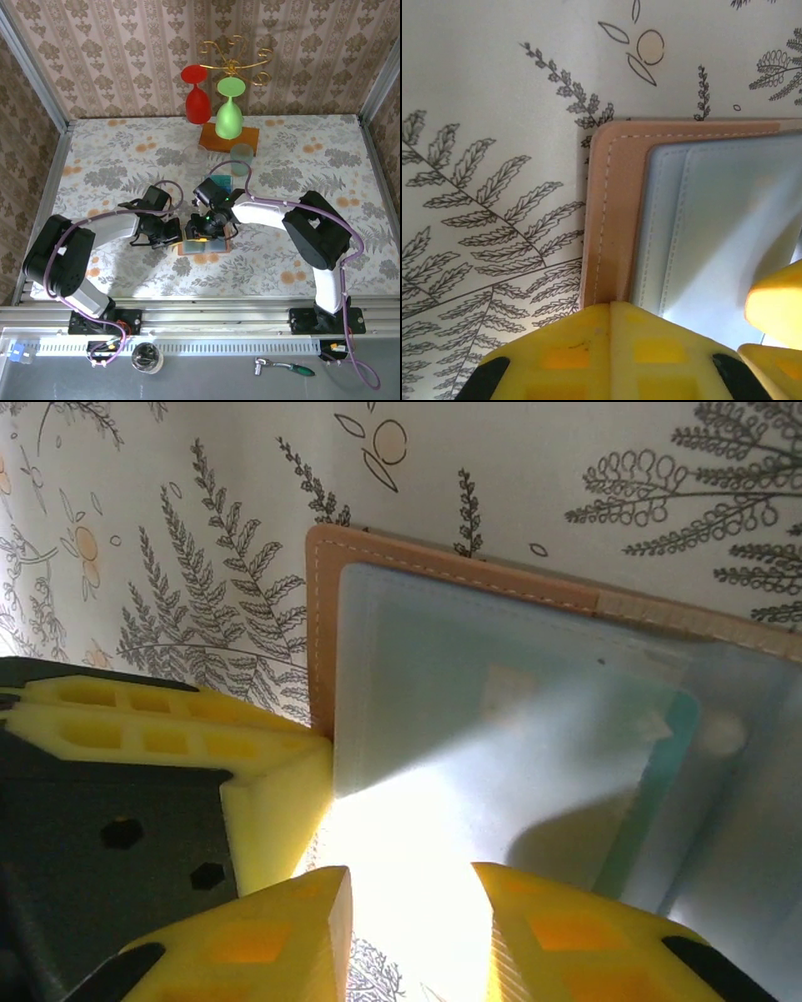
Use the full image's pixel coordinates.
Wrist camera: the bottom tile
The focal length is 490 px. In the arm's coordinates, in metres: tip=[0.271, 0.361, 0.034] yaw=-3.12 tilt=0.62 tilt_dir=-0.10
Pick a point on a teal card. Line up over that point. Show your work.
Teal card: at (671, 765)
Where the gripper would land: (440, 856)
Error right in the image: about 0.038 m
Error up in the image: about 0.032 m
Image right, in the arm's axes = (cos(yaw), sin(yaw)) = (cos(-3.12), sin(-3.12)) = (-1.000, -0.022)
Image up, in the arm's axes = (-sin(yaw), cos(yaw)) = (0.022, -1.000)
Move = error right * image right + error up * image up = 0.038 * (-1.000, -0.022) + 0.032 * (0.022, -1.000) = (-0.037, -0.033) m
Target = tip + move = (0.271, 0.361) + (-0.037, -0.033) = (0.234, 0.328) m
Length of the move = sqrt((-0.037)^2 + (-0.033)^2) = 0.050 m
Lined up before moving (within 0.02 m)? 0.050 >= 0.02, so no
